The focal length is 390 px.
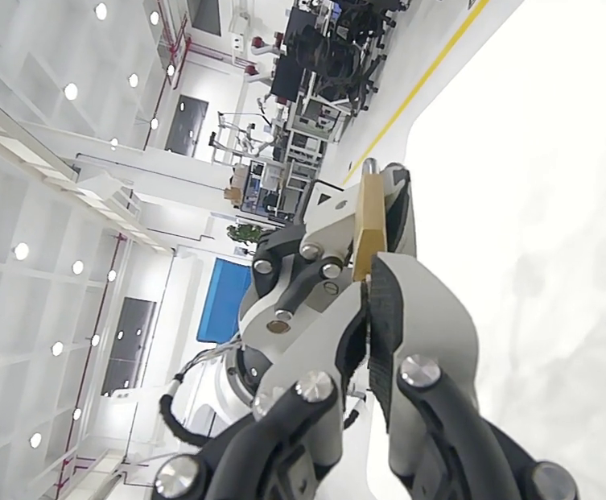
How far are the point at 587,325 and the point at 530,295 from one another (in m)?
0.061

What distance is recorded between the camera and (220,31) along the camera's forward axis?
632.8 cm

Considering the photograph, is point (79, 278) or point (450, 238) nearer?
point (450, 238)

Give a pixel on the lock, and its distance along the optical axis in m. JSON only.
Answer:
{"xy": [367, 223], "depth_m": 0.136}

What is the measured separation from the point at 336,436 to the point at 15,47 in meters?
4.534

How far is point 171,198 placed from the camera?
5143mm

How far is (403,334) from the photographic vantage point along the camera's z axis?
0.308ft

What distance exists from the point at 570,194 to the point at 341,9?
4.488 m

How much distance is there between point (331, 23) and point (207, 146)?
113.82 inches

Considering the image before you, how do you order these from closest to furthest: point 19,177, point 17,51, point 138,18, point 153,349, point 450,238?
point 450,238 < point 17,51 < point 19,177 < point 138,18 < point 153,349

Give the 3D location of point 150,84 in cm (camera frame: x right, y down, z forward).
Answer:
(-231.1, -254.0, 628.5)

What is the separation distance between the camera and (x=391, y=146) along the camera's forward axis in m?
3.194

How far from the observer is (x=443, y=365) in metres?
0.089

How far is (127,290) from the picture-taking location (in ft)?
20.336

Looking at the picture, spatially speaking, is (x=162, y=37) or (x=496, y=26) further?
(x=162, y=37)

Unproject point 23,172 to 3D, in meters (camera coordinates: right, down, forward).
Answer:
(-2.886, -0.809, 4.251)

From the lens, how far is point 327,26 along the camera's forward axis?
172.78 inches

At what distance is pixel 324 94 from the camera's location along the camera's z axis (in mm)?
4690
